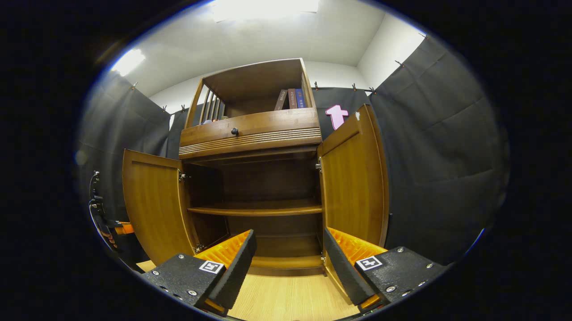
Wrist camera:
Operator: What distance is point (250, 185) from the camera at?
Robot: Roughly 33.2 inches from the viewpoint.
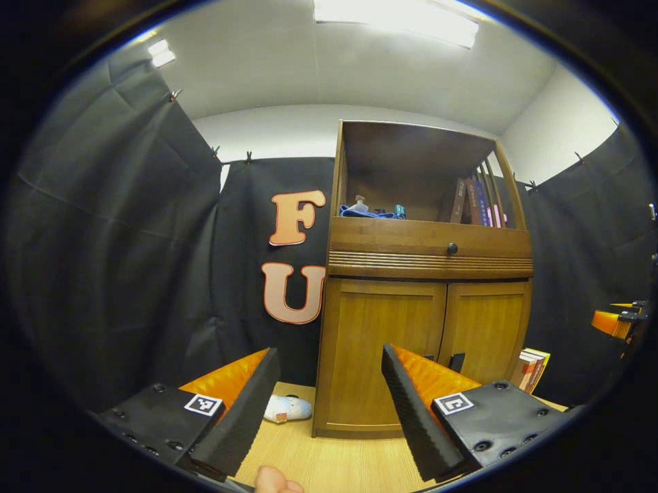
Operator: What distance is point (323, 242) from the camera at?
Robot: Roughly 40.0 inches from the viewpoint.
